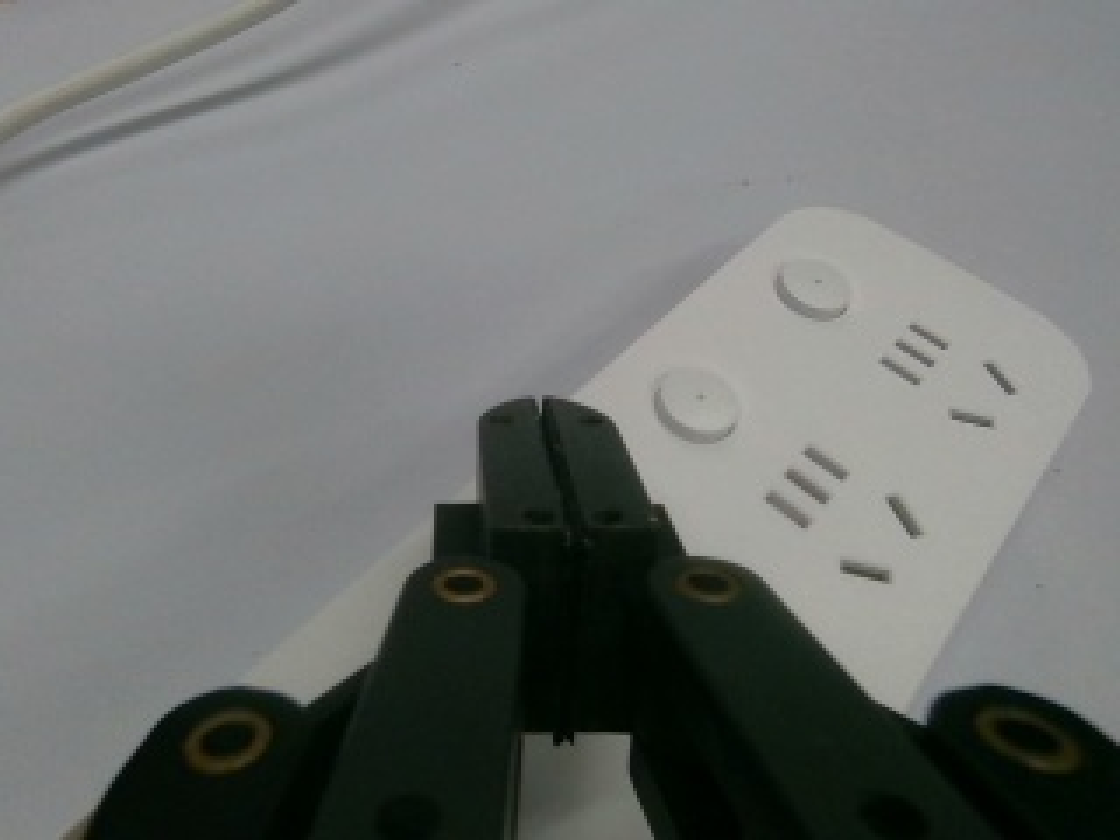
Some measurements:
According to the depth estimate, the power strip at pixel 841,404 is 13 cm from the camera.
